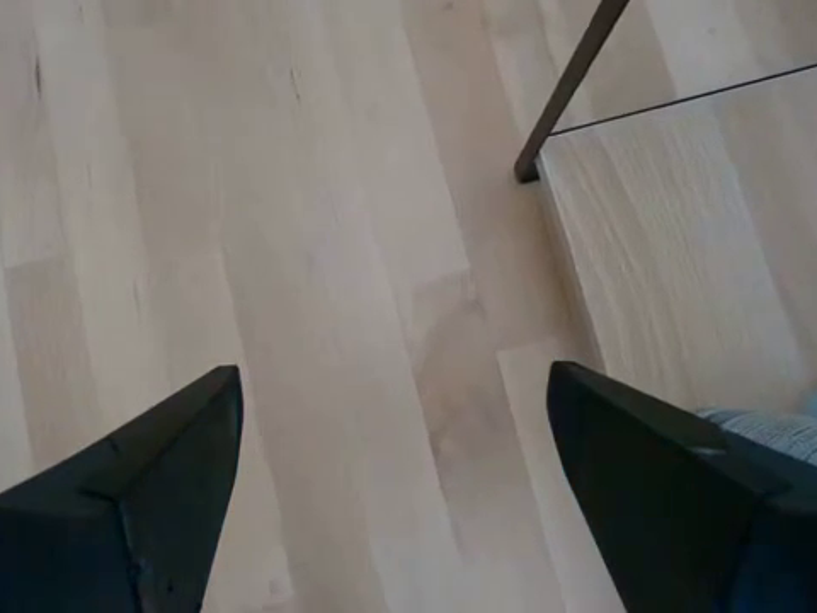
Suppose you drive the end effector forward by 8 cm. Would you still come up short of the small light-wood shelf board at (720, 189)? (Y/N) Y.
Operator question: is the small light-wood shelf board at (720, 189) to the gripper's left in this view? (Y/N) N.
